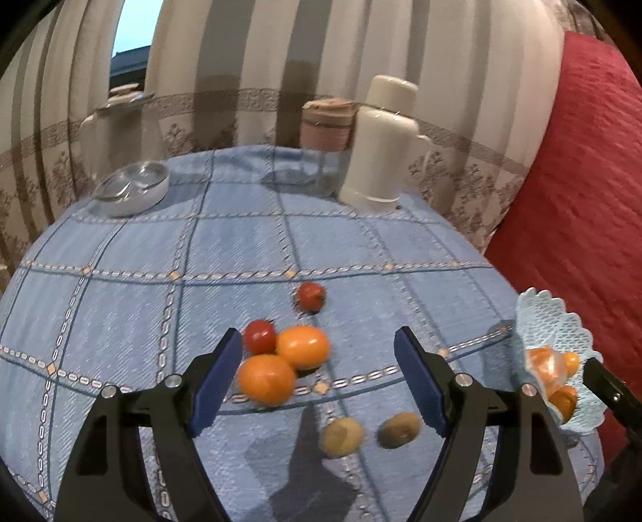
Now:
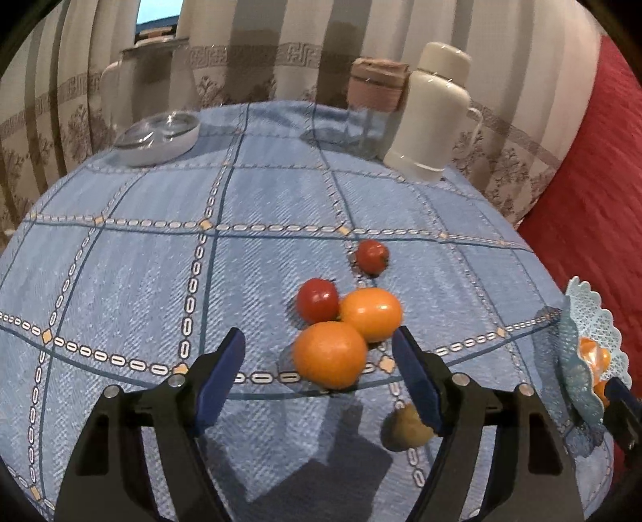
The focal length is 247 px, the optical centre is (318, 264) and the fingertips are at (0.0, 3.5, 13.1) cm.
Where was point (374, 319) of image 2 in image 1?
[302, 352]
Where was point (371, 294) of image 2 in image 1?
[300, 331]
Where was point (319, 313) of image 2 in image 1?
[259, 348]
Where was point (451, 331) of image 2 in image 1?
[387, 356]
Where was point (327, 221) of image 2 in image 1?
[276, 266]
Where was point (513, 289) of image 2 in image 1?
[462, 309]
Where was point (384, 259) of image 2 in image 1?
[320, 298]
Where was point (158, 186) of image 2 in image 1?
[135, 239]
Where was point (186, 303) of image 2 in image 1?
[161, 342]
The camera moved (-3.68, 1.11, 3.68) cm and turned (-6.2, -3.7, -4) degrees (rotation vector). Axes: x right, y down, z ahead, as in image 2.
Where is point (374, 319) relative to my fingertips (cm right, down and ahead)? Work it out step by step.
Match in image 1: (302, 352)
Lens distortion: small
With the camera's turn undone = (302, 352) rotated by (6.2, 3.7, 4) degrees = (313, 322)
Parallax in x = 313 − 374 = -61 px
Pixels from centre = 313 − 318 = -5 px
Depth = (focal length × move right − pixels from centre × move ahead) ÷ parallax = (247 × (-3.68) − (-5) × 3.68) ÷ (-61) = (-908.96 − (-18.4)) ÷ (-61) = -890.56 ÷ (-61) = 14.6 cm
Right of the camera ≈ 3.4 cm
Down from the camera ≈ 3.4 cm
Offset = (right, down, depth) − fingertips = (3.4, 3.4, 14.6) − (0.0, 3.5, 13.1) = (3.4, -0.1, 1.5) cm
Between the fingers? maybe
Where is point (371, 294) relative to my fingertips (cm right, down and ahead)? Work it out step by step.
Match in image 1: (300, 331)
Lens distortion: small
With the camera's turn undone = (300, 331) rotated by (6.2, 3.7, 4) degrees = (313, 302)
Parallax in x = 313 − 371 = -58 px
Pixels from centre = 313 − 318 = -5 px
Depth = (focal length × move right − pixels from centre × move ahead) ÷ parallax = (247 × (-3.68) − (-5) × 3.68) ÷ (-58) = (-908.96 − (-18.4)) ÷ (-58) = -890.56 ÷ (-58) = 15.4 cm
Right of the camera = (x − centre x) × depth ÷ focal length = (371 − 318) × 15.4 ÷ 247 = 3.3 cm
Down from the camera = (y − centre y) × depth ÷ focal length = (294 − 264) × 15.4 ÷ 247 = 1.9 cm
Offset = (right, down, depth) − fingertips = (3.3, 1.9, 15.4) − (0.0, 3.5, 13.1) = (3.3, -1.6, 2.3) cm
Between the fingers? no
